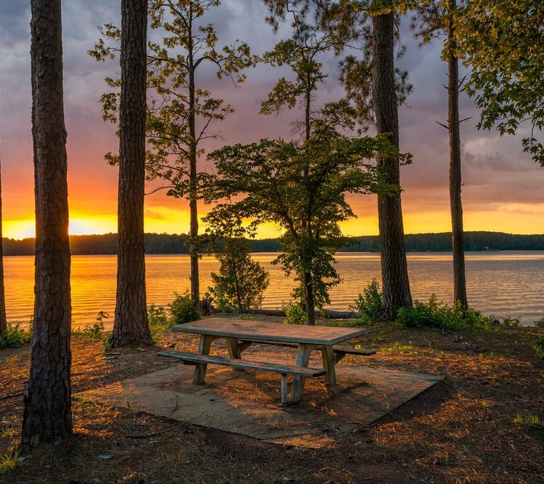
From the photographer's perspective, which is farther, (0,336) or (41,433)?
(0,336)

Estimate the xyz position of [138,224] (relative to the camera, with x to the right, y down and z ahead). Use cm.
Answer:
(-238, -30, 789)

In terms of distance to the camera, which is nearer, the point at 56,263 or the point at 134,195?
the point at 56,263

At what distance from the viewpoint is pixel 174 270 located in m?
74.3

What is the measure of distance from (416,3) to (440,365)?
5868 millimetres

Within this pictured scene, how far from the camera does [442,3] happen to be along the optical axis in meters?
9.80

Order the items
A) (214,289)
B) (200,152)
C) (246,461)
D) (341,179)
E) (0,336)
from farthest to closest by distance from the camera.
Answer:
1. (214,289)
2. (200,152)
3. (0,336)
4. (341,179)
5. (246,461)

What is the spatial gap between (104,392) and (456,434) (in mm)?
3860

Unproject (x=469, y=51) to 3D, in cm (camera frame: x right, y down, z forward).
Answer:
(303, -292, 671)

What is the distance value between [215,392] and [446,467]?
8.94ft

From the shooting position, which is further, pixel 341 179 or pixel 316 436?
pixel 341 179

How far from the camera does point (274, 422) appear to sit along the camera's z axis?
4.10m

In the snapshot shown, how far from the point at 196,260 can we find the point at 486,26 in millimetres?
9785

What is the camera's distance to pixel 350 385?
521 centimetres

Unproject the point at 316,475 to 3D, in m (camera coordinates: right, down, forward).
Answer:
(0.31, 1.64, 3.10)

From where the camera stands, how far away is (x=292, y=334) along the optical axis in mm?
4737

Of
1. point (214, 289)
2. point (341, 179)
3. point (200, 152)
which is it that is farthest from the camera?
point (214, 289)

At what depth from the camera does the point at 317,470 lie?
316cm

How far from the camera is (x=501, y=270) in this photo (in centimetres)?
6194

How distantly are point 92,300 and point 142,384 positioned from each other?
24.5 meters

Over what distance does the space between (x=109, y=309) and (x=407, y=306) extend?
683 inches

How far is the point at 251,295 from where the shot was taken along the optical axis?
19.5 meters

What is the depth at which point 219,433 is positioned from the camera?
3912 mm
